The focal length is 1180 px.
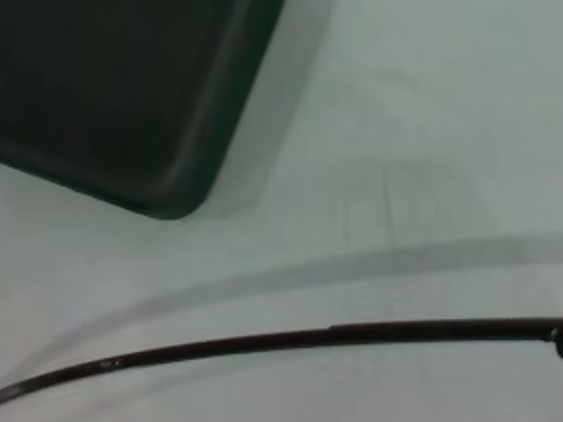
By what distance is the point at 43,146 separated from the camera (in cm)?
23.9

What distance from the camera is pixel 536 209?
222 millimetres

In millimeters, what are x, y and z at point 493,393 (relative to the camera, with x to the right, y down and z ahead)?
(40, 34, 223)

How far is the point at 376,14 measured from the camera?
23.3cm

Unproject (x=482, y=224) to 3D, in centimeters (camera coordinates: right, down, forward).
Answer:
(3.8, 0.3, 22.4)

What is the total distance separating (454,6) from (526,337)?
0.215ft

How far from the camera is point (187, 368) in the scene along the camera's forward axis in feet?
0.792

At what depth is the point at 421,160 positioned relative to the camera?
0.228 meters

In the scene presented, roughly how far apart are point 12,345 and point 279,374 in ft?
0.192

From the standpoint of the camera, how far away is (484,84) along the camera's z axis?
0.226 m

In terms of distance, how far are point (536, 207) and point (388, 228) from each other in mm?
29

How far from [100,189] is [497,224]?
0.257 feet

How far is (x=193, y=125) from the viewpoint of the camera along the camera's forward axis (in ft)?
0.755

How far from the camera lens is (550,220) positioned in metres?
0.221

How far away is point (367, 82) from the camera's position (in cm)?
23.2

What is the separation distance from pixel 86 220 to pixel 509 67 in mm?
93

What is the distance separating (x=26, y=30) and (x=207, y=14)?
3.8 centimetres

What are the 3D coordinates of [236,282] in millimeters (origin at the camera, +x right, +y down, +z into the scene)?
(-9, 14, 237)
